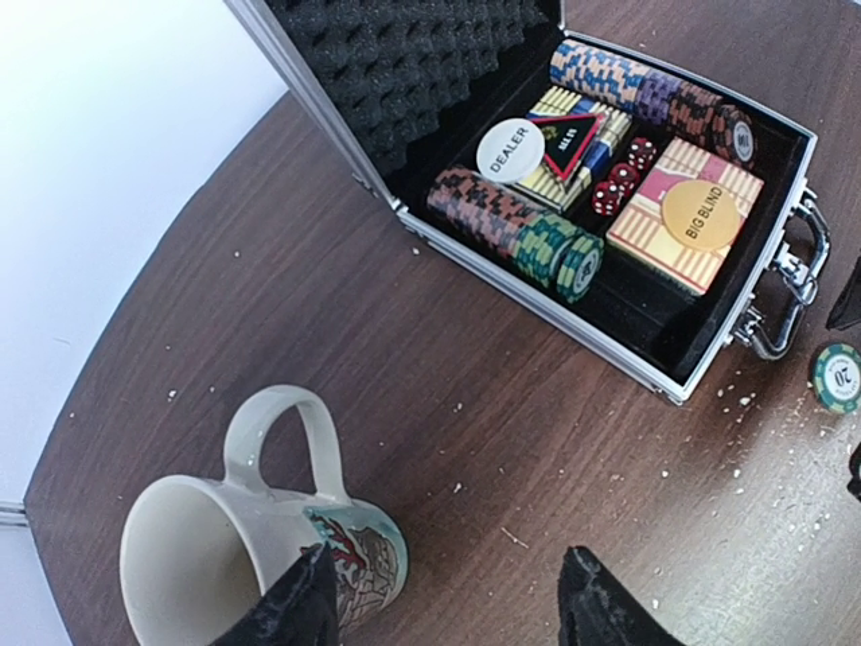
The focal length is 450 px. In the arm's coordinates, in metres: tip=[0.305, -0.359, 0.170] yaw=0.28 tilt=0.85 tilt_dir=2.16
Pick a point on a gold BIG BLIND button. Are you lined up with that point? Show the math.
Gold BIG BLIND button: at (702, 217)
Spot straight below the gripper: (538, 530)
Gap right in the image ≈ 0.111 m
Gap up in the image ≈ 0.158 m
Image right, in the arm's axes = (cos(yaw), sin(yaw)) = (cos(0.28), sin(0.28)) = (0.961, 0.276)
Image up, in the arm's axes = (-sin(yaw), cos(yaw)) = (-0.276, 0.961)
Move = gap right * image right + gap up * image up = 0.111 * (0.961, 0.276) + 0.158 * (-0.276, 0.961) = (0.063, 0.182) m
Goal = tip + move = (0.305, -0.359) + (0.063, 0.182) = (0.368, -0.177) m
Distance to move = sqrt(0.063^2 + 0.182^2) = 0.193 m
Lined up (within 0.02 m)? 0.193 >= 0.02, so no
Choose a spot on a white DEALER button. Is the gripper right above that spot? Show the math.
White DEALER button: at (510, 150)
Spot straight below the gripper: (538, 530)
Gap right in the image ≈ 0.004 m
Gap up in the image ≈ 0.221 m
Image right, in the arm's axes = (cos(yaw), sin(yaw)) = (cos(0.28), sin(0.28)) = (0.961, 0.276)
Image up, in the arm's axes = (-sin(yaw), cos(yaw)) = (-0.276, 0.961)
Move = gap right * image right + gap up * image up = 0.004 * (0.961, 0.276) + 0.221 * (-0.276, 0.961) = (-0.057, 0.213) m
Goal = tip + move = (0.305, -0.359) + (-0.057, 0.213) = (0.248, -0.146) m
Distance to move = sqrt((-0.057)^2 + 0.213^2) = 0.220 m
Lined up (within 0.02 m)? 0.220 >= 0.02, so no
